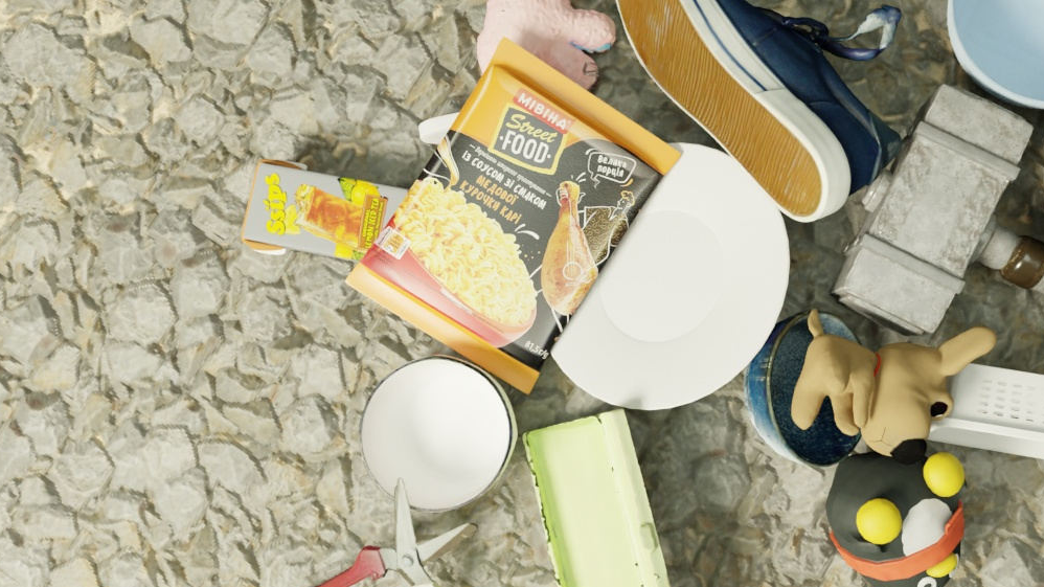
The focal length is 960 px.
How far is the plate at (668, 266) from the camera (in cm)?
73.2
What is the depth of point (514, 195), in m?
0.713
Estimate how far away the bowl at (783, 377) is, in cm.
71.7
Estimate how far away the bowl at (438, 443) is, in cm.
73.4
